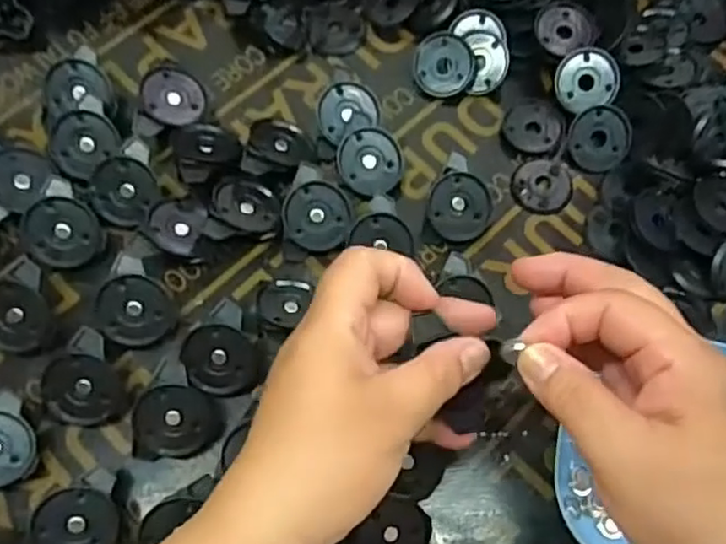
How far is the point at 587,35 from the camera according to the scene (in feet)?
1.53

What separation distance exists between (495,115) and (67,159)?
288 mm

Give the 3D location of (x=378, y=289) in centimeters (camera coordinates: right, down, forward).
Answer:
(0.8, 0.9, 29.2)

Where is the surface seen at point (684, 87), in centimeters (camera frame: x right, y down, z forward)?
(21.9, -12.4, 43.8)

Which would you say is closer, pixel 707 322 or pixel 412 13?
pixel 707 322

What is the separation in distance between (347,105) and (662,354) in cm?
29.4

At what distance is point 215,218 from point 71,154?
0.375 ft

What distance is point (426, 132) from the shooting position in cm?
47.2

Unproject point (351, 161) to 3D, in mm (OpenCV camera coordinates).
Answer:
(-5, -69, 442)

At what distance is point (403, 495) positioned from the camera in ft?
1.15

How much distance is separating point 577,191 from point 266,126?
0.21m

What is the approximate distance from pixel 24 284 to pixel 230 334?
124 millimetres

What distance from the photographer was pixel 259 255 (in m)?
0.45

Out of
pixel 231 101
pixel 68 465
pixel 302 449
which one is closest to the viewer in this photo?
pixel 302 449

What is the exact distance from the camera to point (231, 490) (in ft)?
0.78

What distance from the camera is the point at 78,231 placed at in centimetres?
43.9

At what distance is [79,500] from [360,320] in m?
0.21

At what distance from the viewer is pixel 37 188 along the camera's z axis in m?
0.45

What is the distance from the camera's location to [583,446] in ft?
0.74

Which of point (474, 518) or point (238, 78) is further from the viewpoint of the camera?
point (238, 78)

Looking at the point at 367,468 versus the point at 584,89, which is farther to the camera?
the point at 584,89

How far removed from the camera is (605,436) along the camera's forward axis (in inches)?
8.74

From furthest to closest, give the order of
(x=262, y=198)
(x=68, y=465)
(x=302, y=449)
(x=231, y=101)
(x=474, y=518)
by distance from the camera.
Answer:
(x=231, y=101) → (x=262, y=198) → (x=68, y=465) → (x=474, y=518) → (x=302, y=449)
